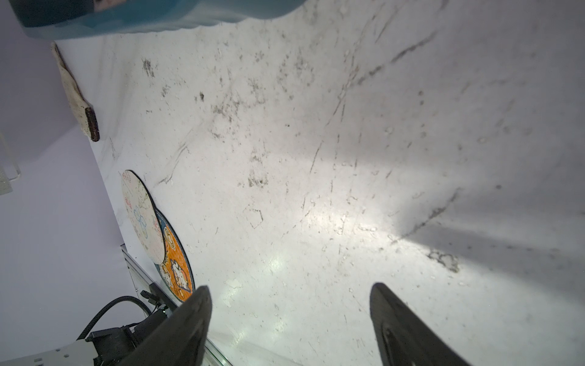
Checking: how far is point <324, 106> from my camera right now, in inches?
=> 4.6 inches
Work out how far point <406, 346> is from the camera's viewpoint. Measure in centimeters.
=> 6.8 centimeters
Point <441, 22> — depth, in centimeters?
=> 8.0 centimeters
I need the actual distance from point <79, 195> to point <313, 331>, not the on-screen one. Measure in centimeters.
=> 65.9 centimeters
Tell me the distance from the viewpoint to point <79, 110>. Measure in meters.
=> 0.415 meters
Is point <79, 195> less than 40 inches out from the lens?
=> Yep
